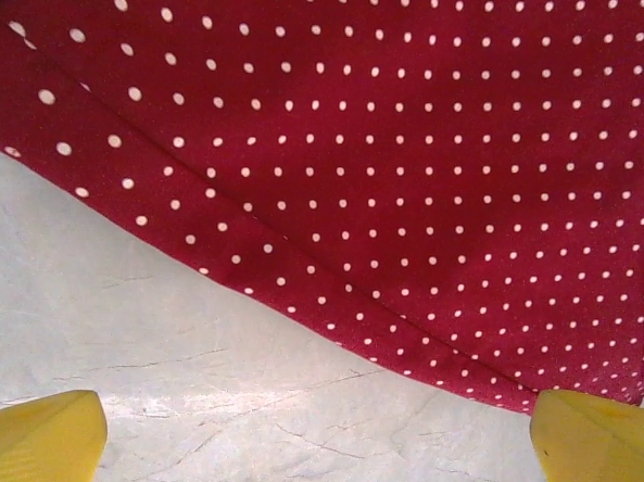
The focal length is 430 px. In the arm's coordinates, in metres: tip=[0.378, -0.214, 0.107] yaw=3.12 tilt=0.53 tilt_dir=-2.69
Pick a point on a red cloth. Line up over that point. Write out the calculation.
Red cloth: pixel (422, 172)
Where the gripper would land: (213, 300)
Error right in the picture ≈ 0.082 m
Error up in the picture ≈ 0.049 m
Picture right, in the arm's axes = (cos(yaw), sin(yaw)) = (cos(3.12), sin(3.12)) = (-1.000, 0.022)
Picture up, in the arm's axes = (-sin(yaw), cos(yaw)) = (-0.022, -1.000)
Move = error right × picture right + error up × picture up = 0.082 × (-1.000, 0.022) + 0.049 × (-0.022, -1.000) = (-0.083, -0.047) m
Target = tip + move = (0.378, -0.214) + (-0.083, -0.047) = (0.295, -0.261) m
Length of the move = √((-0.083)² + (-0.047)²) = 0.095 m
Lined up before moving (within 0.02 m)? 0.095 ≥ 0.02, so no
